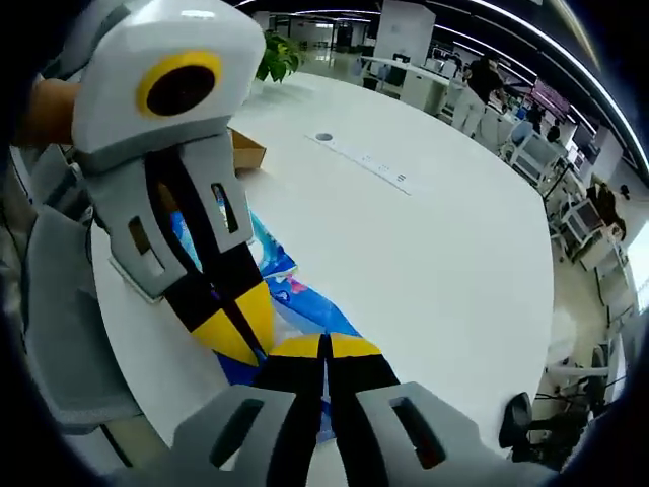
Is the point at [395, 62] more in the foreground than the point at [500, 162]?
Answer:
no
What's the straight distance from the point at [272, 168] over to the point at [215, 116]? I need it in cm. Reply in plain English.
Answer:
~34.0cm
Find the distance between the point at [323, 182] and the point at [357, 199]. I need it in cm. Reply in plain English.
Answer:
I'd say 7.0cm.
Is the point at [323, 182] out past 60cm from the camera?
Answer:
no
